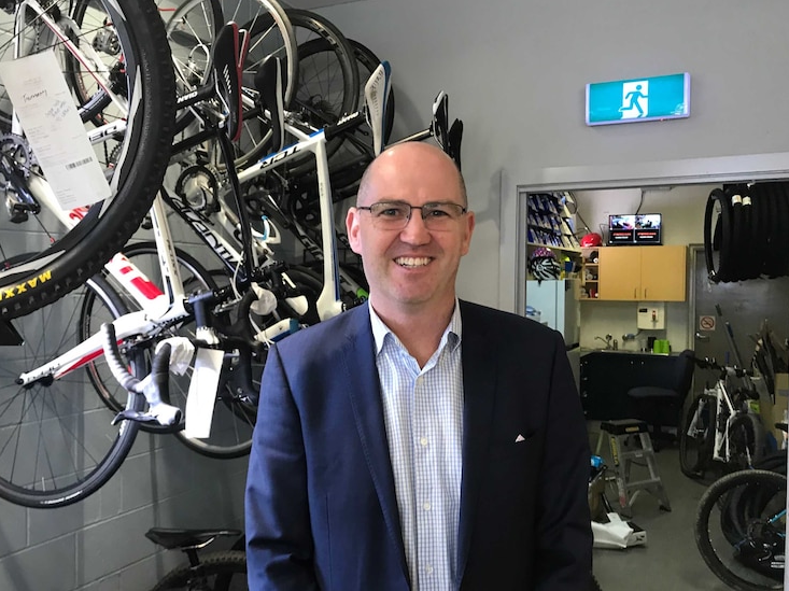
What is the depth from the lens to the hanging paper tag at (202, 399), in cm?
158.8
